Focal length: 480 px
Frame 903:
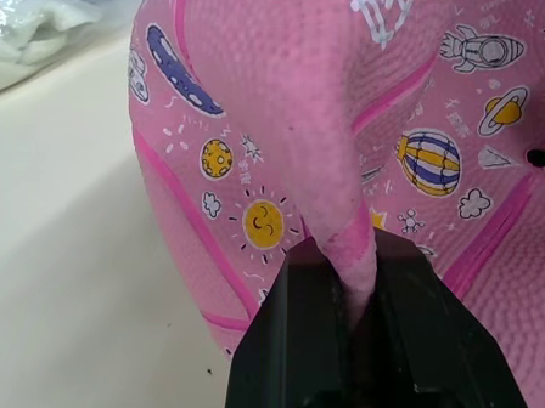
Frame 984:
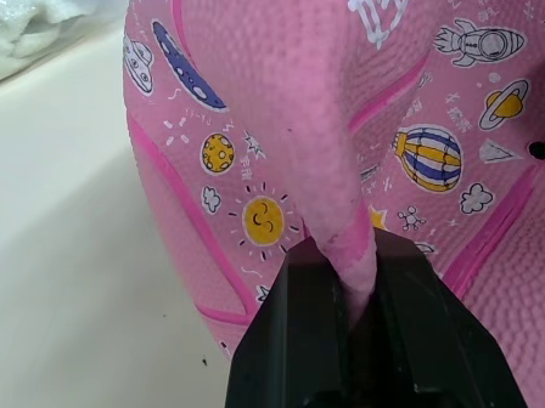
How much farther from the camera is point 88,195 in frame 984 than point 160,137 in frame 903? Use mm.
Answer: 145
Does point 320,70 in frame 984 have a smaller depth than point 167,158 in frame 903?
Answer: yep
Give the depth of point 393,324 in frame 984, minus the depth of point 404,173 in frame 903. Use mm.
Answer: -88
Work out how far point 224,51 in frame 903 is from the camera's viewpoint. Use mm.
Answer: 77
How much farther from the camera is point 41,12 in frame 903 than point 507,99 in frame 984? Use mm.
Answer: 240
